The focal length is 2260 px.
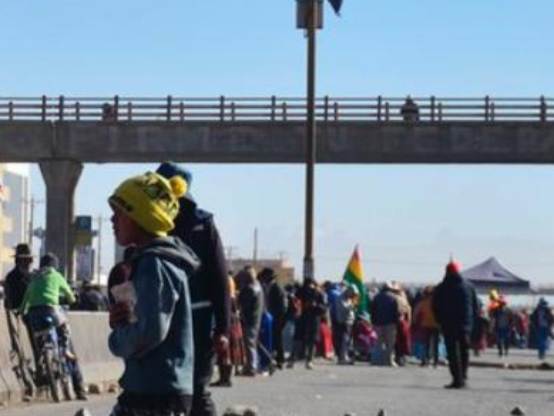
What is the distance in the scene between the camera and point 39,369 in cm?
2561

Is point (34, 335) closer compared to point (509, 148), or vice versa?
point (34, 335)

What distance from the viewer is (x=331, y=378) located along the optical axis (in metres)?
38.8

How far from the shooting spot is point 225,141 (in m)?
70.8

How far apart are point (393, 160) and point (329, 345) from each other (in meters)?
15.6

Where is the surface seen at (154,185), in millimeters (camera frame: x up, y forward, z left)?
(91, 9353, 507)

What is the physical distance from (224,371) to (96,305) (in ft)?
66.5

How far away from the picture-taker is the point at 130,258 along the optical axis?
30.5ft

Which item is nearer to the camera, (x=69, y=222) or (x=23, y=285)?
(x=23, y=285)

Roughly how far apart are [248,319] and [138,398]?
30308 mm

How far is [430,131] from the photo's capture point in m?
70.7

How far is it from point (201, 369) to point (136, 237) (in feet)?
11.4

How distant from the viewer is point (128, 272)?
30.7 feet

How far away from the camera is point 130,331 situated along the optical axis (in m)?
9.14

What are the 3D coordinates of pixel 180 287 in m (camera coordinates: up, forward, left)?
(-0.32, 9.29, 0.40)

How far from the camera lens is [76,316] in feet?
94.7

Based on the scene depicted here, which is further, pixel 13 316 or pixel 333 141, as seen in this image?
pixel 333 141

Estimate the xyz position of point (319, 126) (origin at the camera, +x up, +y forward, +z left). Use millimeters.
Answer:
(2545, 70327, -1326)

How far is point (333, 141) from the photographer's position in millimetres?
70461

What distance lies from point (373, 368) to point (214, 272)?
116 feet

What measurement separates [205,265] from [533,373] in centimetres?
3426
